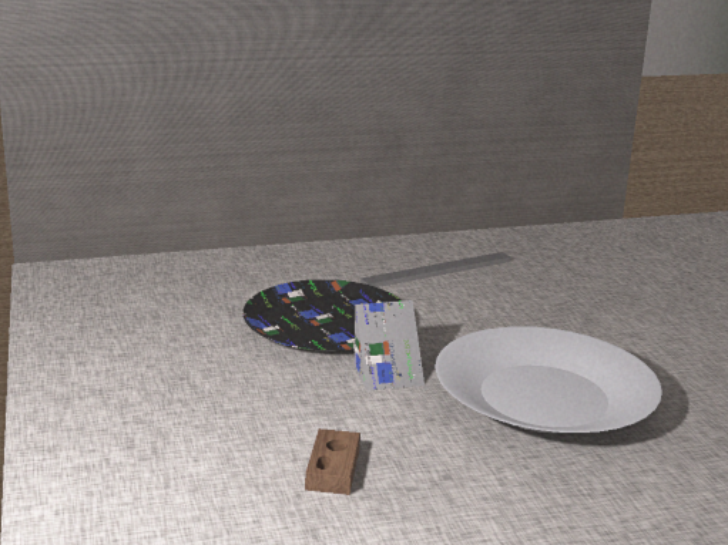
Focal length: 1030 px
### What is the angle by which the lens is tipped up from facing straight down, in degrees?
approximately 67 deg

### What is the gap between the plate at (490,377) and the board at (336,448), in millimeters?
approximately 90 millimeters

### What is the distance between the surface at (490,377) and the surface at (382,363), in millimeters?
approximately 99 millimeters

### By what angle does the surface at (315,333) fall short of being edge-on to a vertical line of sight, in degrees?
approximately 90 deg

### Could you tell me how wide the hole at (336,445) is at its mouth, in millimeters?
approximately 17 millimeters

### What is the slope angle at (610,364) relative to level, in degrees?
approximately 30 deg

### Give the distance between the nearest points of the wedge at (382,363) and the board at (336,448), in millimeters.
approximately 94 millimeters

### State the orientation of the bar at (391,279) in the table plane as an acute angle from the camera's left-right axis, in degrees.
approximately 30 deg

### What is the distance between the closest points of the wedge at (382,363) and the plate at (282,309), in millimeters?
approximately 11 millimeters

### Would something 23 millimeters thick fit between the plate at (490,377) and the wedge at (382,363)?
no

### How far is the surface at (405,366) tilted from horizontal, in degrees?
approximately 53 deg

